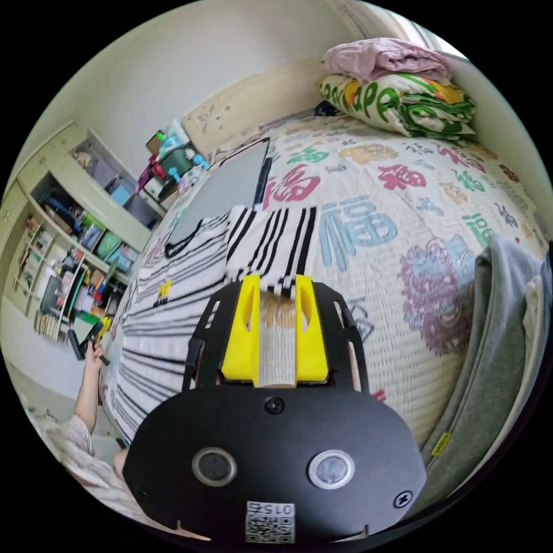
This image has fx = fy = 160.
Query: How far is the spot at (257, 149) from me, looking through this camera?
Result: 94.3 cm
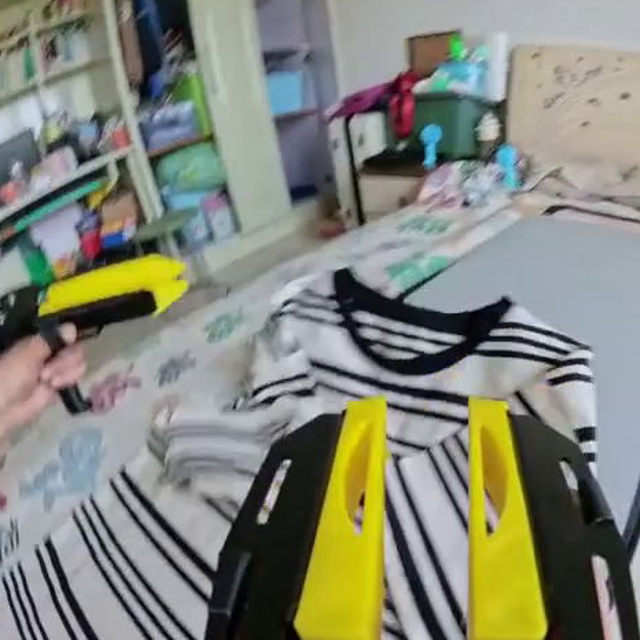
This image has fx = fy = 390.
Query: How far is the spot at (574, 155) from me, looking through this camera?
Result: 182.8 cm
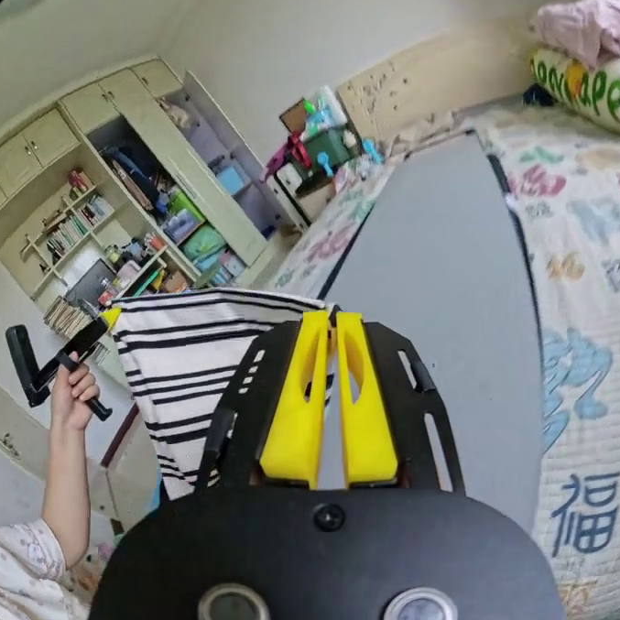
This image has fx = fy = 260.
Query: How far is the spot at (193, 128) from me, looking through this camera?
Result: 299.5 cm
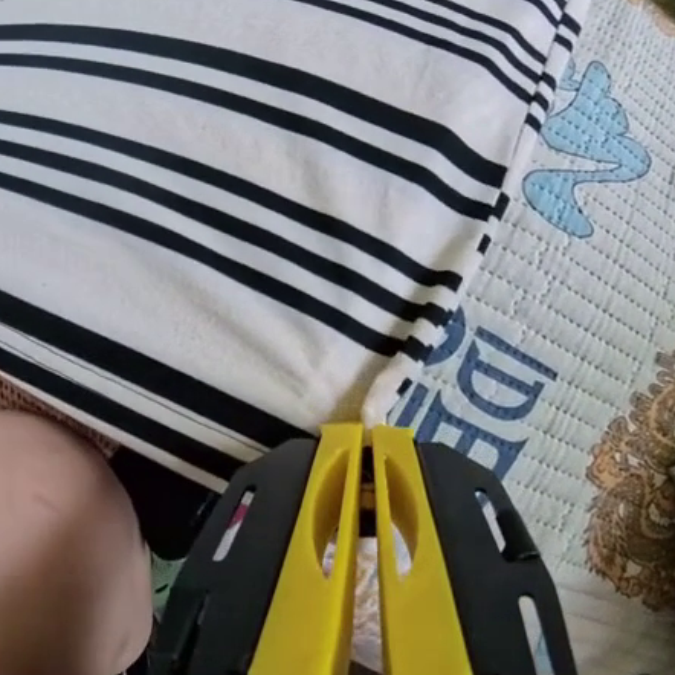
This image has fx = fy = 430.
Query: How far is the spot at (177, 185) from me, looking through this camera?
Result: 23.3 cm
